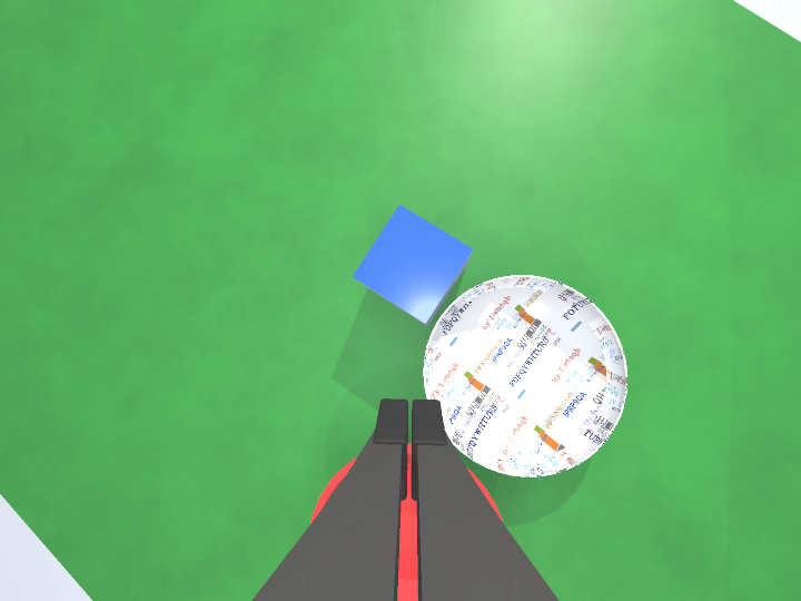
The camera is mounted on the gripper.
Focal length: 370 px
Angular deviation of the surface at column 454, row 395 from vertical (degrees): 62 deg
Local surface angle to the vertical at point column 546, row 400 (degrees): 90 deg
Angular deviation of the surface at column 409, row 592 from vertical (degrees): 40 deg
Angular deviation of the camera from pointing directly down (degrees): 7 deg
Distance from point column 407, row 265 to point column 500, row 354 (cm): 9 centimeters
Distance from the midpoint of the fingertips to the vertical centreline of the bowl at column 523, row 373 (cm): 6 centimeters
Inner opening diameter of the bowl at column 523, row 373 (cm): 11 centimeters
